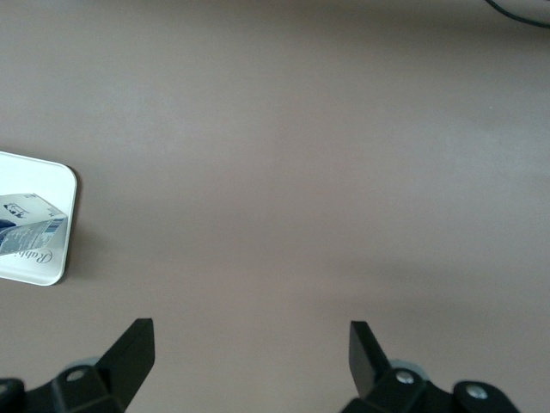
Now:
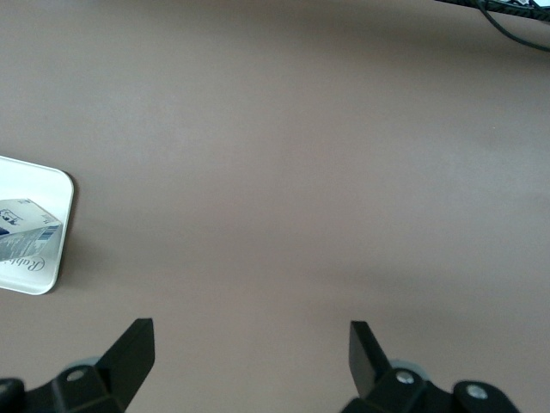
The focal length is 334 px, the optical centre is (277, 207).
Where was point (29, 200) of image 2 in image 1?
[34, 195]
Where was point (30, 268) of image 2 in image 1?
[39, 261]
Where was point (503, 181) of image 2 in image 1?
[501, 162]
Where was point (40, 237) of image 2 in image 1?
[47, 229]
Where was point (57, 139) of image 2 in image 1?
[58, 134]
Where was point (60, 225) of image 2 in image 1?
[65, 218]
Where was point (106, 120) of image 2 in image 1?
[105, 113]
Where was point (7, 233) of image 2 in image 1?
[14, 226]
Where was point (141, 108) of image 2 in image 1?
[139, 101]
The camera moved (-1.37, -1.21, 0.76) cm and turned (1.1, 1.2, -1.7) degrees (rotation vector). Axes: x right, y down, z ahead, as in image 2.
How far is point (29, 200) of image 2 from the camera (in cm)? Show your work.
In image 1: (34, 195)
Lens distortion: small
Corrected for the turn = (34, 195) rotated by (-1.1, -1.2, 1.7) degrees = (24, 194)
Disparity in y = 194 - 200 = -6 px, too small to triangulate
Depth ≈ 55.8 cm
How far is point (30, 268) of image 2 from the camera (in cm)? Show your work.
In image 1: (39, 261)
Lens distortion: small
Corrected for the turn = (39, 261) rotated by (-1.1, -1.2, 1.7) degrees = (26, 261)
Disparity in y = 261 - 268 = -7 px, too small to triangulate
Depth ≈ 56.4 cm
